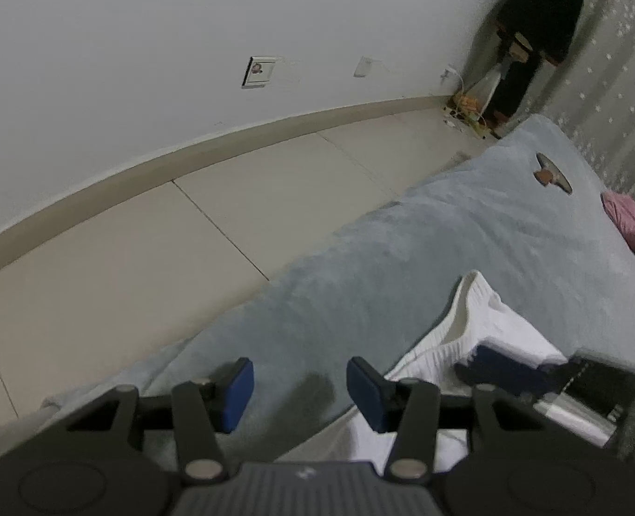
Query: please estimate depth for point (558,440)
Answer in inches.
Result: That's 2.2 inches.
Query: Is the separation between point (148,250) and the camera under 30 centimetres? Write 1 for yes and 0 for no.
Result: 0
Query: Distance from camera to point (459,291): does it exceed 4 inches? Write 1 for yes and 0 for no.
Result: 1
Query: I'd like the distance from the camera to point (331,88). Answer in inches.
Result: Roughly 44.1 inches from the viewpoint.
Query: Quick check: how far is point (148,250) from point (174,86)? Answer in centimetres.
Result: Looks like 38.4 centimetres.
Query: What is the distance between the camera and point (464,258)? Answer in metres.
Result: Estimated at 0.288 metres.
